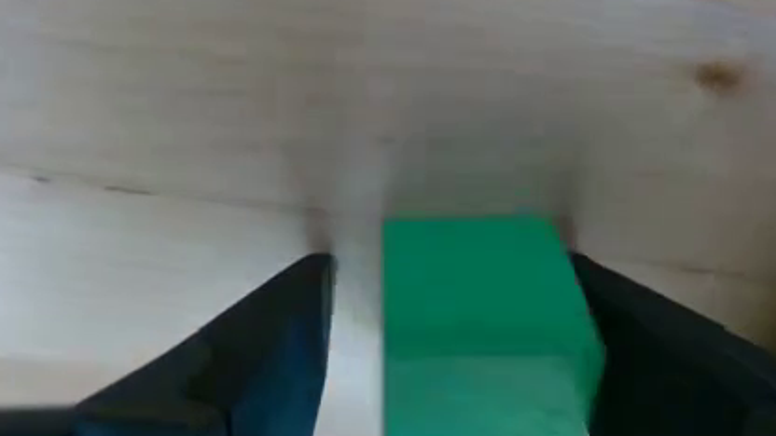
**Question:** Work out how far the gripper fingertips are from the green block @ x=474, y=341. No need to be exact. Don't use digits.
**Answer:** Twenty-eight millimetres.

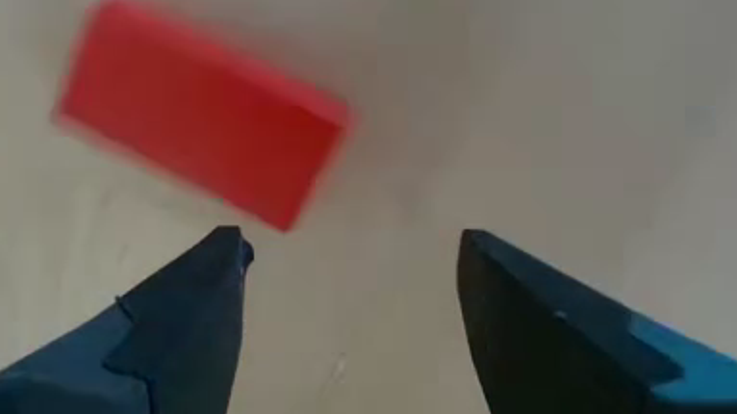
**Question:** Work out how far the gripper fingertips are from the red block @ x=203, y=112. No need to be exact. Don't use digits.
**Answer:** Fifty millimetres.

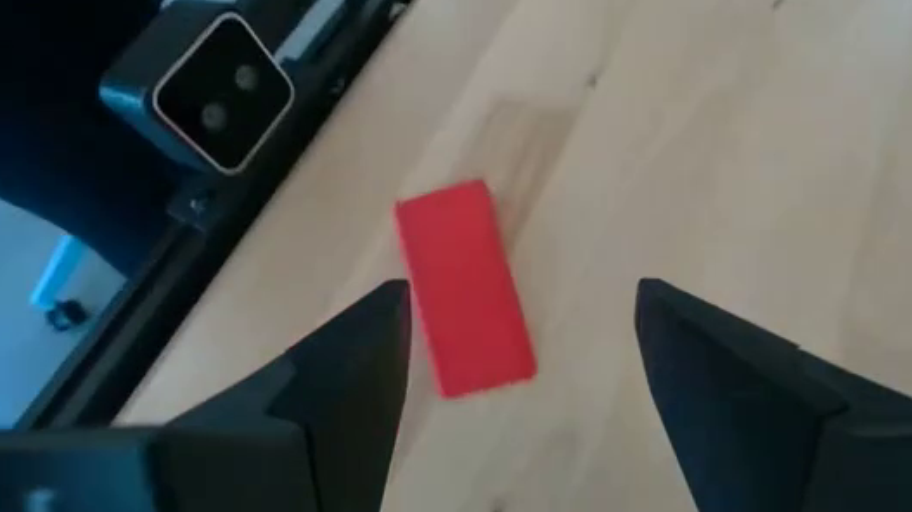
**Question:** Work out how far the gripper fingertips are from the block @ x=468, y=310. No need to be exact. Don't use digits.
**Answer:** Fifty-six millimetres.

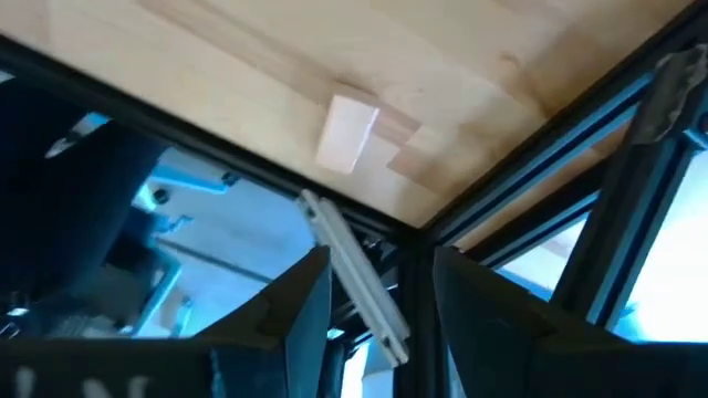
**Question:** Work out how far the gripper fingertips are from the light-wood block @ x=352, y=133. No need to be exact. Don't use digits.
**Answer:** One hundred forty-five millimetres.

